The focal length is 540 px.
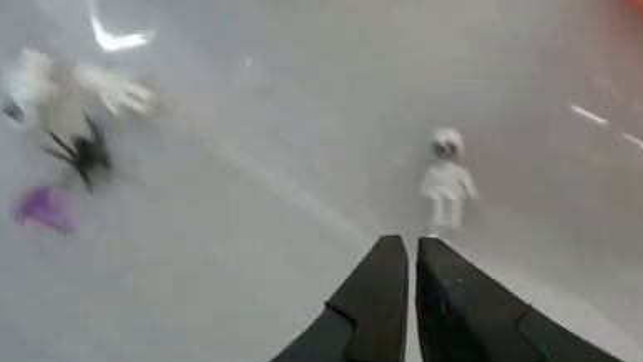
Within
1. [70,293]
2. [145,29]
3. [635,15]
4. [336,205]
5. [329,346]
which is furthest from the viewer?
[70,293]

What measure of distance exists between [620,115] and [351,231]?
0.350 ft

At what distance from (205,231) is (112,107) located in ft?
0.21

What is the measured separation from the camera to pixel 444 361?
0.271 ft

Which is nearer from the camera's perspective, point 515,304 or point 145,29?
point 515,304

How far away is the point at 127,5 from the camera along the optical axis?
240 millimetres

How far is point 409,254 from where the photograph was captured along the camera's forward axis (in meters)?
0.20

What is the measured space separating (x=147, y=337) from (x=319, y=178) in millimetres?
107

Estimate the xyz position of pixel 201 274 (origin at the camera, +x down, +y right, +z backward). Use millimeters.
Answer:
(40, -50, -237)

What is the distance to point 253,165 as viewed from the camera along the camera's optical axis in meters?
0.23

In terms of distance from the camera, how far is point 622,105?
0.18m

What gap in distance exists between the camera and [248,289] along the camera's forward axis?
23.0 cm

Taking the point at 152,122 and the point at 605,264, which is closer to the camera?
the point at 605,264

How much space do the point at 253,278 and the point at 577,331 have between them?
127mm

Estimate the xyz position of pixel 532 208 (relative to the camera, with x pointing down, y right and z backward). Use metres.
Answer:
(0.010, 0.077, -0.193)

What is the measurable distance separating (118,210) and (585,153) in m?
0.19

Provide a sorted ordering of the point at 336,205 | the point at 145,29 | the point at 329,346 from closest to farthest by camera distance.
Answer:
the point at 329,346, the point at 336,205, the point at 145,29

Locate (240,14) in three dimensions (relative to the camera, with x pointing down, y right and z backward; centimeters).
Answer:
(-6.7, -3.2, -22.4)

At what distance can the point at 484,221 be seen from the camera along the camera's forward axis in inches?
7.81

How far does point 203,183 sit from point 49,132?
0.263 feet

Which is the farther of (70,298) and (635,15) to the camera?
(70,298)

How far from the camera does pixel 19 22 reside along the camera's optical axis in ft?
0.85

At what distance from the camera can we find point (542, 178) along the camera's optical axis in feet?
0.63
